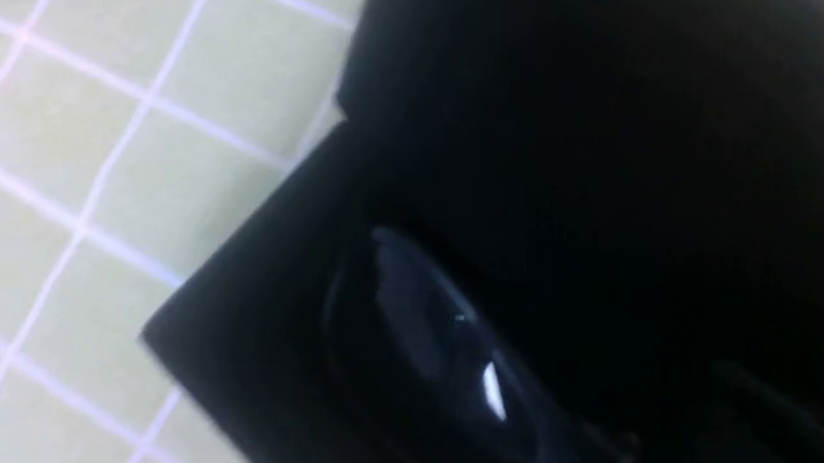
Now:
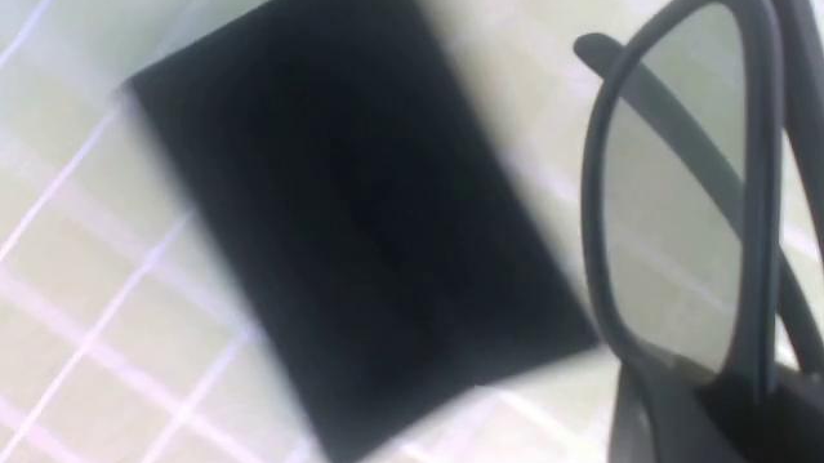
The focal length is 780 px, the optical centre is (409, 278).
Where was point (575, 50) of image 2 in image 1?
out of view
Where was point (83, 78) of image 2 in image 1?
[228, 205]
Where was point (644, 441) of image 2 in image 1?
on the gripper
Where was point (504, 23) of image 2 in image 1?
out of view
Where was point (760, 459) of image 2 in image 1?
on the gripper
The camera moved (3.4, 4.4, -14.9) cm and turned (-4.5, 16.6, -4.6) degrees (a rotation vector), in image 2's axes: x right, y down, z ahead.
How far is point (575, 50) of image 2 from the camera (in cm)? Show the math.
Same point in image 1: out of view, so can't triangulate
Depth by eye ≈ 33.2 cm
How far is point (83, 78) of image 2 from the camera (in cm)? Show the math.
Same point in image 1: (228, 205)
Lens distortion: small
With the camera's turn undone = (228, 205) rotated by (4.5, -16.6, 4.6) degrees = (-29, 103)
Disparity in x = -29 - 83 = -112 px
Pixels from centre = -29 - 409 = -438 px
Depth = (focal length · move right - pixels from centre · move ahead) / disparity = (780 · 3.4 - (-438) · (-14.9)) / (-112) = (2652 - 6526.2) / (-112) = -3874.2 / (-112) = 34.6 cm
